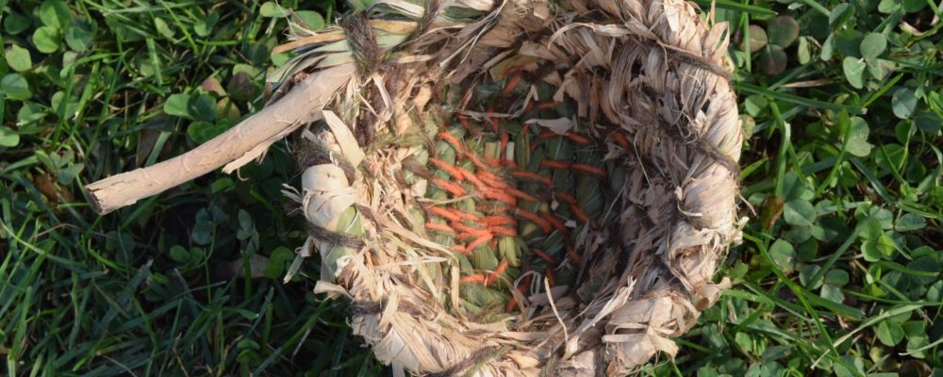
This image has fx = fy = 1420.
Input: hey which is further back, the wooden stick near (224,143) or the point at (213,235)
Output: It would be the point at (213,235).
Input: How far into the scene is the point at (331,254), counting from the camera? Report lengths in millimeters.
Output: 414 millimetres from the camera.
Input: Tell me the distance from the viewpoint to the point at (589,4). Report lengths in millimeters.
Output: Looks like 447 millimetres.
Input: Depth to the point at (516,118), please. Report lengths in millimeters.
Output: I'd say 504 millimetres.
